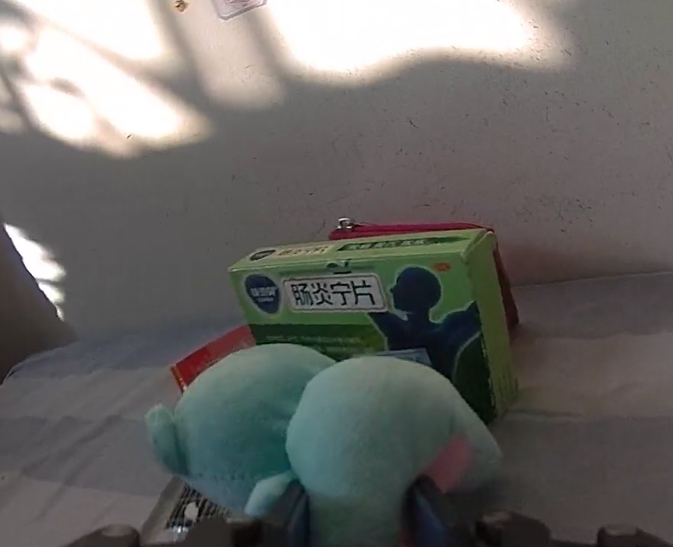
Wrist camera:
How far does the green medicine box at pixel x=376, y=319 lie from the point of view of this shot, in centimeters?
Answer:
23.6cm.
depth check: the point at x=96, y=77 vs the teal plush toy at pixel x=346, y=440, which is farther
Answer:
The point at x=96, y=77.
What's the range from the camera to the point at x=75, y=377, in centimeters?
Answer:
44.9cm.
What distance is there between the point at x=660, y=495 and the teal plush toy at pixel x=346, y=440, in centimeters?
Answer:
11.7cm.
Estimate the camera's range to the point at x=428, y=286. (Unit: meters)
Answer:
0.215m.
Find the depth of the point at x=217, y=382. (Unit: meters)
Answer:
0.172m.
